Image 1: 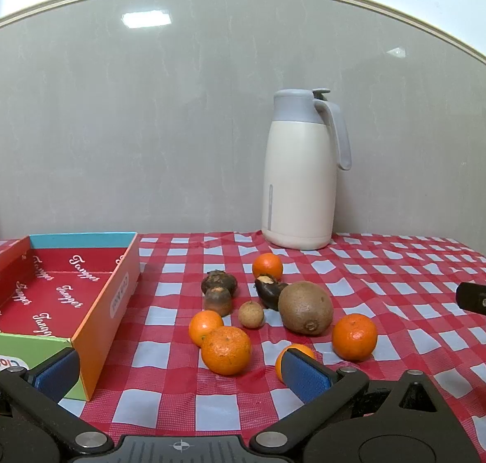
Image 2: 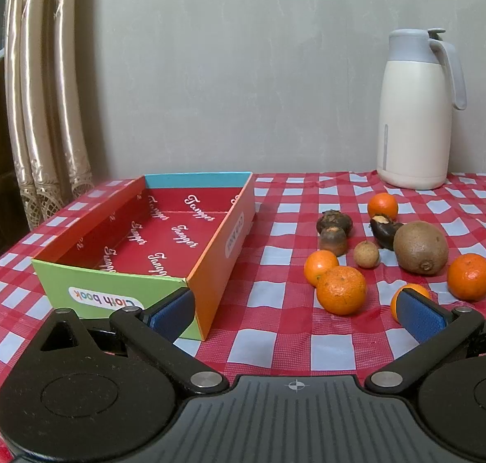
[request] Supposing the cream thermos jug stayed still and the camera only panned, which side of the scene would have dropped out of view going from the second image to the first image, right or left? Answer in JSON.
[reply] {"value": "left"}
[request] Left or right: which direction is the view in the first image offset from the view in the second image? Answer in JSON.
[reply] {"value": "right"}
